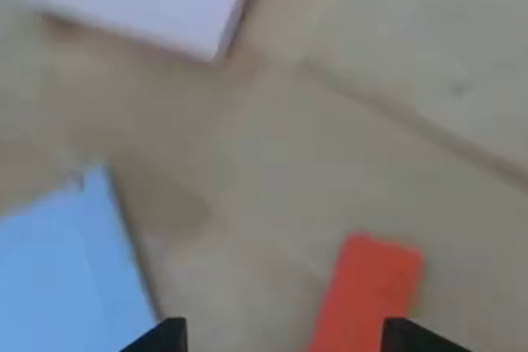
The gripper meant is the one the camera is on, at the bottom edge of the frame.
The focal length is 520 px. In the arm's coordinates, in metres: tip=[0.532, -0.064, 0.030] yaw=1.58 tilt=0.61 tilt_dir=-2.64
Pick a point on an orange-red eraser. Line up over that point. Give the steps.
Orange-red eraser: at (356, 333)
Spot straight below the gripper: (308, 343)
Gap right in the picture ≈ 0.012 m
Gap up in the picture ≈ 0.002 m
Picture right, in the arm's axes = (cos(yaw), sin(yaw)) = (cos(1.58), sin(1.58)) = (-0.009, 1.000)
Picture up, in the arm's axes = (-sin(yaw), cos(yaw)) = (-1.000, -0.009)
Move = gap right · picture right + gap up · picture up = 0.012 · (-0.009, 1.000) + 0.002 · (-1.000, -0.009) = (-0.002, 0.012) m
Goal = tip + move = (0.532, -0.064) + (-0.002, 0.012) = (0.530, -0.052) m
Length of the move = √((-0.002)² + 0.012²) = 0.012 m
Already lined up (within 0.02 m)? 0.012 < 0.02, so yes
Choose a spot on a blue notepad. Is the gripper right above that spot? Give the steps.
Blue notepad: at (29, 327)
Spot straight below the gripper: (308, 343)
Gap right in the picture ≈ -0.085 m
Gap up in the picture ≈ 0.005 m
Picture right, in the arm's axes = (cos(yaw), sin(yaw)) = (cos(1.58), sin(1.58)) = (-0.009, 1.000)
Picture up, in the arm's axes = (-sin(yaw), cos(yaw)) = (-1.000, -0.009)
Move = gap right · picture right + gap up · picture up = -0.085 · (-0.009, 1.000) + 0.005 · (-1.000, -0.009) = (-0.004, -0.085) m
Goal = tip + move = (0.532, -0.064) + (-0.004, -0.085) = (0.528, -0.149) m
Length of the move = √((-0.004)² + (-0.085)²) = 0.085 m
Lined up (within 0.02 m)? 0.085 ≥ 0.02, so no
